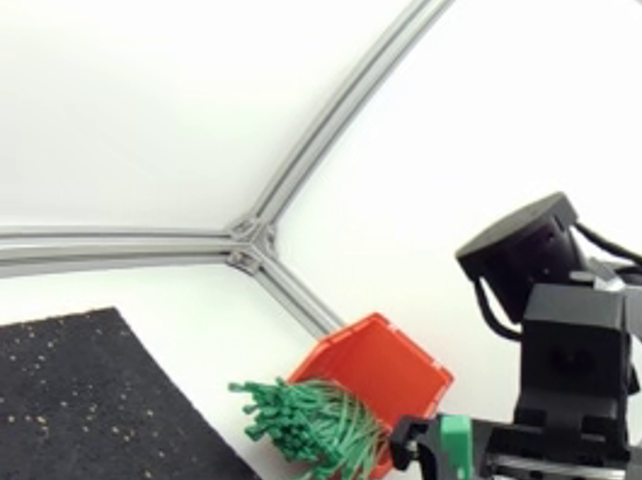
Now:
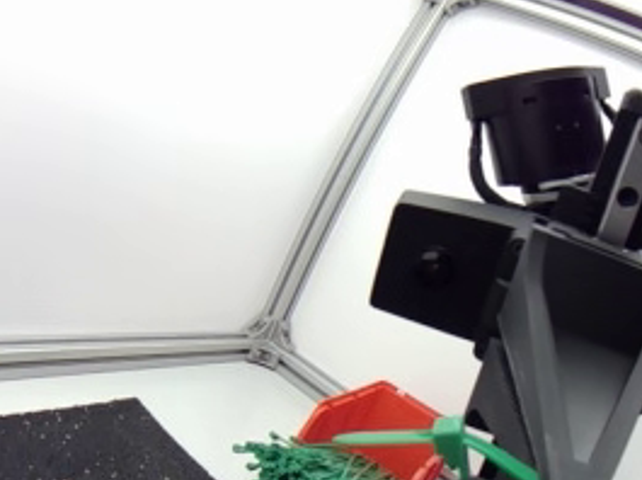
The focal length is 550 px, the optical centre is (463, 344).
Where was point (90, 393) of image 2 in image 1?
[65, 301]
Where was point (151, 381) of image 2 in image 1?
[129, 286]
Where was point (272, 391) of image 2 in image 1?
[252, 302]
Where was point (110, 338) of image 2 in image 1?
[88, 233]
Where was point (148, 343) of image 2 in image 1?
[129, 241]
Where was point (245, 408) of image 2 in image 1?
[226, 323]
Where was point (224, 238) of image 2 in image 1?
[226, 133]
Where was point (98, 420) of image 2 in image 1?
[73, 336]
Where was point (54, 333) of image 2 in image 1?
[28, 225]
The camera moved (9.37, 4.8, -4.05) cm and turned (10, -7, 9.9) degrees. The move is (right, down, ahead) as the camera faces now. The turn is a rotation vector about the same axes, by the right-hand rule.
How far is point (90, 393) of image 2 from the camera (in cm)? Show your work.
Match in image 1: (65, 301)
Lens distortion: too large to triangulate
Estimated depth ≈ 56.7 cm
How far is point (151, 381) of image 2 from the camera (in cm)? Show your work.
Match in image 1: (129, 286)
Lens distortion: too large to triangulate
Estimated depth ≈ 67.8 cm
